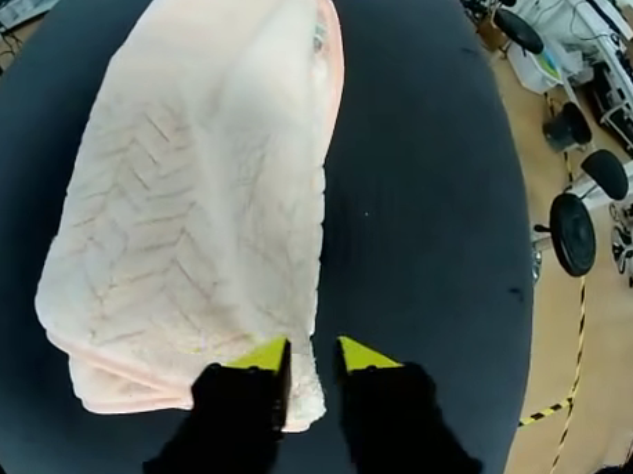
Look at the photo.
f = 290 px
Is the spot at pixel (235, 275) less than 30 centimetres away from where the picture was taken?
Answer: Yes
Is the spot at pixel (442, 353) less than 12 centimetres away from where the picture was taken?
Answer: No
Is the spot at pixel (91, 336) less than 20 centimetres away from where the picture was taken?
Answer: Yes
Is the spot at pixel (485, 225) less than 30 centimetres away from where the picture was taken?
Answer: Yes
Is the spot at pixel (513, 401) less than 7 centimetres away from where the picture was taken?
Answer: No
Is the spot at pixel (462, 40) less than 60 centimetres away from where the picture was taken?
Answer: Yes
